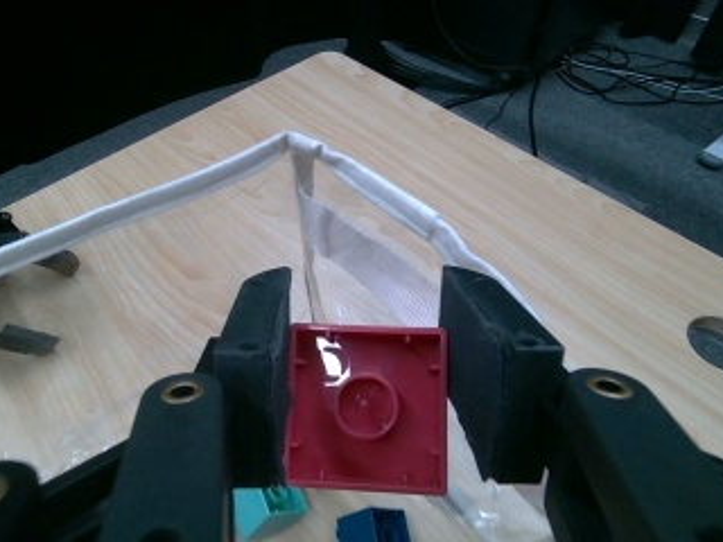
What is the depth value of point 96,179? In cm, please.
about 49.8 cm
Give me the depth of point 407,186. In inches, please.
about 19.5 in
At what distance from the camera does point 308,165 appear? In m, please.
about 0.223 m
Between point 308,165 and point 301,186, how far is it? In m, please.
about 0.012 m
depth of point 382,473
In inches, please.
about 3.5 in
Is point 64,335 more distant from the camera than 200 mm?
yes
